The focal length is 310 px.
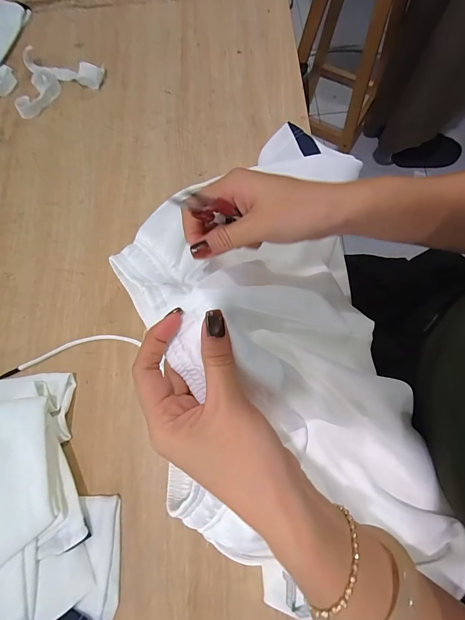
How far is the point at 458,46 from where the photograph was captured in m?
0.833

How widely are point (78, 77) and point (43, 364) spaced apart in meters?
0.419

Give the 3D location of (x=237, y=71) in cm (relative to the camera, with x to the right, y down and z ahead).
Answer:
(0.7, -37.1, 49.0)

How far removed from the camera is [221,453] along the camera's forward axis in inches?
6.76

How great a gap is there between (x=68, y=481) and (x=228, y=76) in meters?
0.586

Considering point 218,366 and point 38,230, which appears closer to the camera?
point 218,366

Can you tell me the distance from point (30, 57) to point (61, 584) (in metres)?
0.685

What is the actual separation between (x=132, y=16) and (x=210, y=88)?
0.207 metres

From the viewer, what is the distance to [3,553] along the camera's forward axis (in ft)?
0.933

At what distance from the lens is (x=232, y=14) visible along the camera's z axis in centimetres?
51.6

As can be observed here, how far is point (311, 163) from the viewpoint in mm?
393

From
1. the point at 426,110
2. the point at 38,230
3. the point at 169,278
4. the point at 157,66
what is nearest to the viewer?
the point at 169,278

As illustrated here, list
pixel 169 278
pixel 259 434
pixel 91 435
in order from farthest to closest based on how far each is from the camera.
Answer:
pixel 91 435, pixel 169 278, pixel 259 434

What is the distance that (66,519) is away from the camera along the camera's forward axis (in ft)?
1.010

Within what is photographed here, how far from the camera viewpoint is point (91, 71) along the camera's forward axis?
45.9cm

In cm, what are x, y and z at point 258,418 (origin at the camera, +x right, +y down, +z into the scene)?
(1.5, 6.2, 18.2)

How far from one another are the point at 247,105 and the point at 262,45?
114 mm

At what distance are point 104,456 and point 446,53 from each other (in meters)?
1.227

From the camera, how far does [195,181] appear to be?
44.5cm

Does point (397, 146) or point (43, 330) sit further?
point (397, 146)

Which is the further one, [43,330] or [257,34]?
[257,34]

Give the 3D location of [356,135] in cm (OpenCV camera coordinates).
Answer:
(52.5, -73.6, 132.7)

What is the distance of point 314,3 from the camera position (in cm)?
86.1
